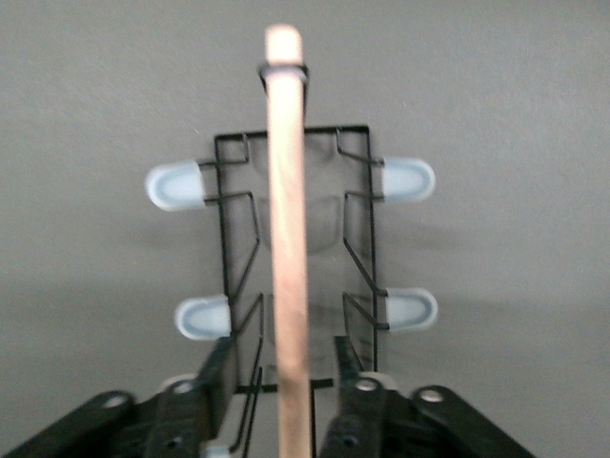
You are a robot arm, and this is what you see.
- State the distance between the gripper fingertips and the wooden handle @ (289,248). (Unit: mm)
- 57mm.
